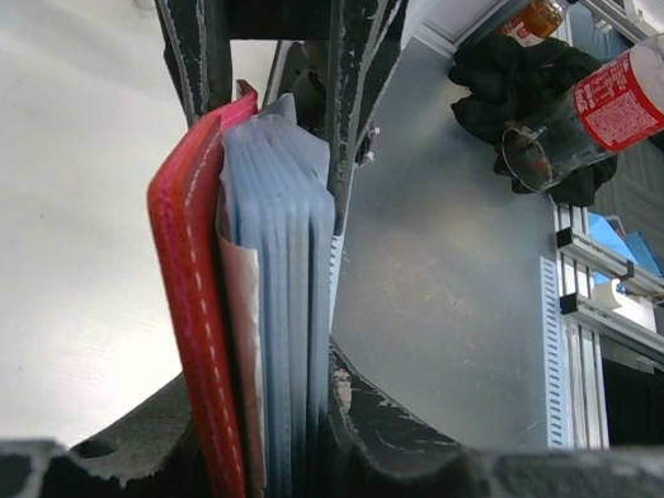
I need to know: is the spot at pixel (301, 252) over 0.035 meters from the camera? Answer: yes
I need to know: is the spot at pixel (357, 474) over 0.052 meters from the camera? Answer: yes
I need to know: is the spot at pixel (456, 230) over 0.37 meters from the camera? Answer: yes
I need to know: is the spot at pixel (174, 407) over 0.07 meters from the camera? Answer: yes
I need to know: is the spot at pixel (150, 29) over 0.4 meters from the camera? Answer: yes
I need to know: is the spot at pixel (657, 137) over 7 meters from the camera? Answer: no
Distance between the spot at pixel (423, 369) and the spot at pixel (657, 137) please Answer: 3.443 meters
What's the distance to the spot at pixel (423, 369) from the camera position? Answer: 0.636 meters
